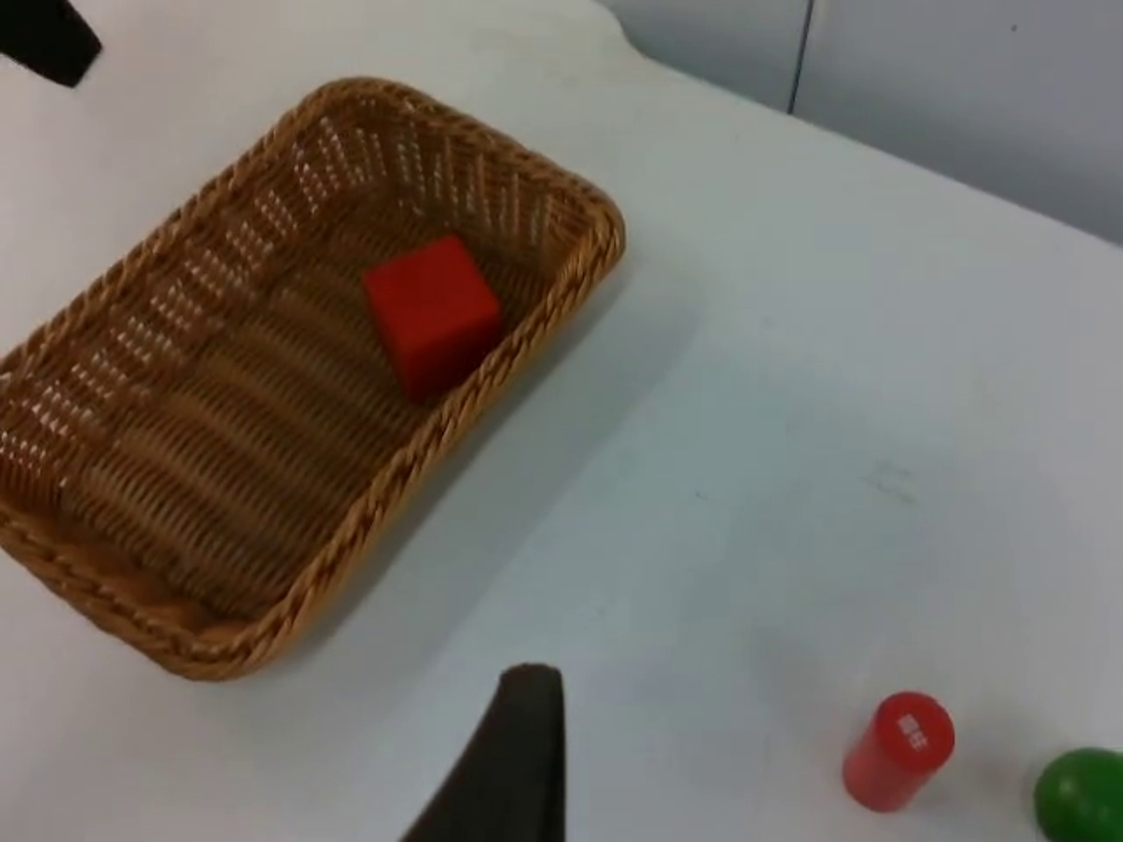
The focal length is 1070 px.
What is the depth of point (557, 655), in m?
0.473
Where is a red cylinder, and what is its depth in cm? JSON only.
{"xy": [906, 744], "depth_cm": 38.7}
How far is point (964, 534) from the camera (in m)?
0.497
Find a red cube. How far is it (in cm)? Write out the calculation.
Position in the image: (434, 307)
Edge pixels: (383, 341), (490, 292)
Size in the image = sqrt((490 - 383)^2 + (341 - 292)^2) = 118 px
Real size: about 5.5 cm
Depth = focal length * real size / size in the image = 1070 * 5.5 / 118 = 49.9 cm
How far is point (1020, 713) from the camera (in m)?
0.453
